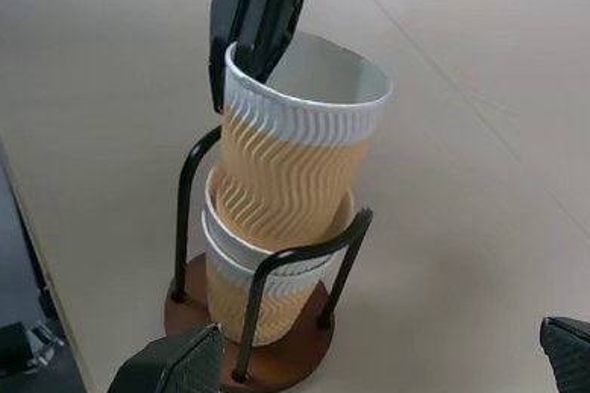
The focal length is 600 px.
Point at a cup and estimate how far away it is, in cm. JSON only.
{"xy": [298, 131], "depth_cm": 22.2}
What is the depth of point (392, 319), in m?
0.39
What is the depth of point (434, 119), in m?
0.53
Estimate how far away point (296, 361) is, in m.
0.35
